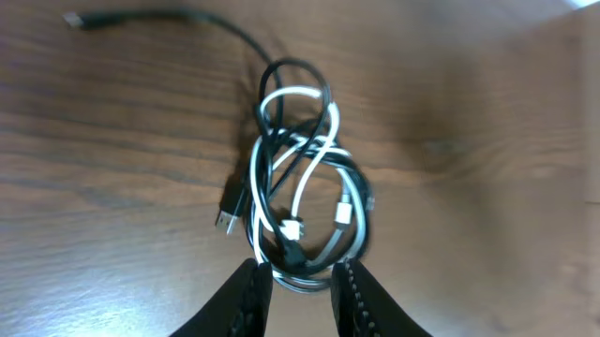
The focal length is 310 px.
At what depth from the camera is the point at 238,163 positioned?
21.8 cm

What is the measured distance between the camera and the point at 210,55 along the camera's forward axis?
209 millimetres

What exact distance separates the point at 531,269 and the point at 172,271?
53.8cm

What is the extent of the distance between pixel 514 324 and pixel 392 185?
33.7 cm

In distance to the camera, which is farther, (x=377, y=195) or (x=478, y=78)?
(x=478, y=78)

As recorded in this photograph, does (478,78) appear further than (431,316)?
Yes

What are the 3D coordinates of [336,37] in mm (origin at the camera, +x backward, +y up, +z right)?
(-270, 117, 30)

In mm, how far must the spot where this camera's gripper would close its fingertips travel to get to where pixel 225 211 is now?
127

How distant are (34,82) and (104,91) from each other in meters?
0.03

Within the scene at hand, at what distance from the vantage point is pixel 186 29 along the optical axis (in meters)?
0.20

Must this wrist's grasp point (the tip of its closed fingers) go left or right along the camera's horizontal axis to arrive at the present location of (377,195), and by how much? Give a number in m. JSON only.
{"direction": "right", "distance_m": 0.074}

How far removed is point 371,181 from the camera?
0.29 metres

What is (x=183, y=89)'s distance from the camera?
0.652 ft

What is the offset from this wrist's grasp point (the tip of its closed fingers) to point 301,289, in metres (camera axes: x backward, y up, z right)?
(-0.143, -0.061, 0.000)

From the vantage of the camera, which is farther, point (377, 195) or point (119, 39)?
point (377, 195)

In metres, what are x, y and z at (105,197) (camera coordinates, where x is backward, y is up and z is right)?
(-0.174, -0.017, -0.113)

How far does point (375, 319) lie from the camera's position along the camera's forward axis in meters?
0.06

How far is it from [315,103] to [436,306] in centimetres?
26.8

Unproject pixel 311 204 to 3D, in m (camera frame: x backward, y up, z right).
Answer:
(-0.252, -0.029, 0.008)

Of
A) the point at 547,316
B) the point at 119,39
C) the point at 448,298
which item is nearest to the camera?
the point at 119,39

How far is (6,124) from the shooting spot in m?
0.15

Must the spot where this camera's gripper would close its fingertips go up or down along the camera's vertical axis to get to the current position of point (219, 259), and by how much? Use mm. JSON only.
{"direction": "down", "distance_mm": 29}

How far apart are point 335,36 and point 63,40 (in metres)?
0.20

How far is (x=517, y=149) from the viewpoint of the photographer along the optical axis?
46.2 centimetres

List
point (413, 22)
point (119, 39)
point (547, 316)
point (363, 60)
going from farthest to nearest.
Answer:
1. point (547, 316)
2. point (413, 22)
3. point (363, 60)
4. point (119, 39)

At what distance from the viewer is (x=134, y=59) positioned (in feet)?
0.60

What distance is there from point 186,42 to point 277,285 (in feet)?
0.61
